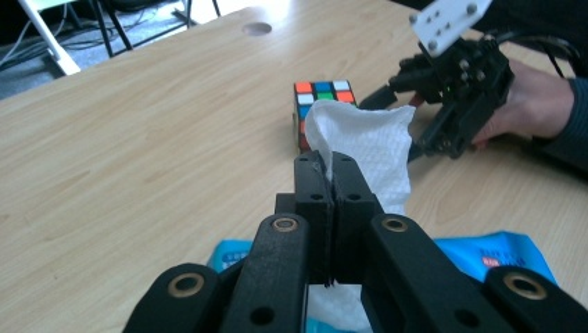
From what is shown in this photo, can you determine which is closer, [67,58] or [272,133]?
[272,133]

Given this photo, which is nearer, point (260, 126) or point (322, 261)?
point (322, 261)

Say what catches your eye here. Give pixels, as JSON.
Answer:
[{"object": "white crinkled tissue", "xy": [364, 143]}]

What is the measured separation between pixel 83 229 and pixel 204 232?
0.347ft

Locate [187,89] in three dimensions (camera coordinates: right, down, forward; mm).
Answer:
(-135, -99, 387)

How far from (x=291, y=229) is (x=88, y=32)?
2.168 m

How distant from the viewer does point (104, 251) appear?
9.67 inches

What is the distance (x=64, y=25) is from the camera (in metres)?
1.657

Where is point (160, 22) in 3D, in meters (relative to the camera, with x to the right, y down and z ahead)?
(-0.771, -0.835, 1.737)

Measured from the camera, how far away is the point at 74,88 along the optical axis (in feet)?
1.285

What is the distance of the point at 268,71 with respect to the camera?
0.413 metres

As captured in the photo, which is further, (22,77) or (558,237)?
(22,77)

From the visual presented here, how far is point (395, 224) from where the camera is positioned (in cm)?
7.3

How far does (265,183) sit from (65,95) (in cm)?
30.1

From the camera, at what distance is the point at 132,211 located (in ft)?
0.885

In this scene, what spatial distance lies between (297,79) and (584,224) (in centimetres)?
32.8

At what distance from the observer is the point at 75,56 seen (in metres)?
1.555

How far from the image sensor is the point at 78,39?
166.3 cm
